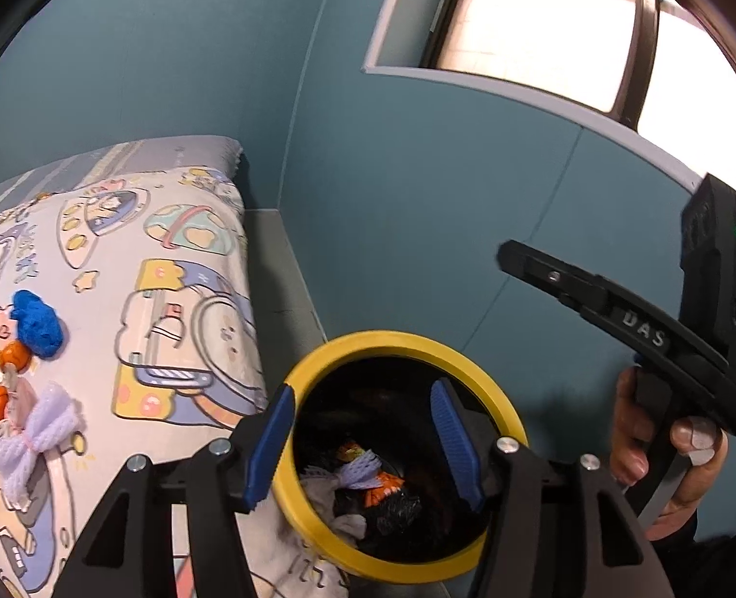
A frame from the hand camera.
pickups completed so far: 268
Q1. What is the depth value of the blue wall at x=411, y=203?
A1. About 56.2 centimeters.

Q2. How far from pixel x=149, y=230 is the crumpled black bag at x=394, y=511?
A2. About 60.4 centimeters.

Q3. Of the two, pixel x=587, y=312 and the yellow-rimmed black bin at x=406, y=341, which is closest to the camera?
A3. Pixel x=587, y=312.

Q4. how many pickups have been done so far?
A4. 268 pickups

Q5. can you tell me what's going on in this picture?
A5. a gripper with blue-padded fingers is over a yellow-rimmed bin with some crumpled scraps in it, next to a bed with a cartoon-print sheet, and a hand holds another black device on the right.

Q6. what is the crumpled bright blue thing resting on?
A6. it's on the bed, on top of the cartoon-print sheet.

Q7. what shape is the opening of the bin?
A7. round

